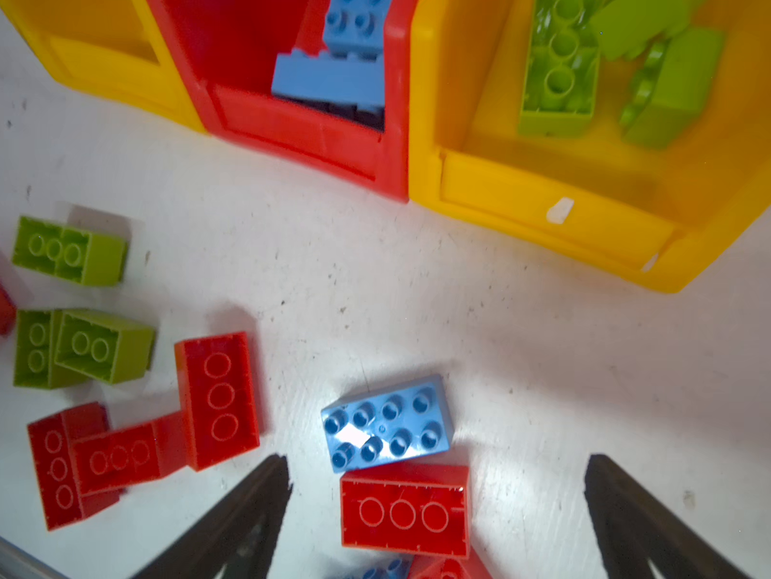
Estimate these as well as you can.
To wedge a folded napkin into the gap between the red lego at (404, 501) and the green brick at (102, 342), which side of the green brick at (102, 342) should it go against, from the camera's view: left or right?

right

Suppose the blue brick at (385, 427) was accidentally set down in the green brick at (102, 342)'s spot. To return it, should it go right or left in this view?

right

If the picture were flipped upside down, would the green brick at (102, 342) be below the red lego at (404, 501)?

yes

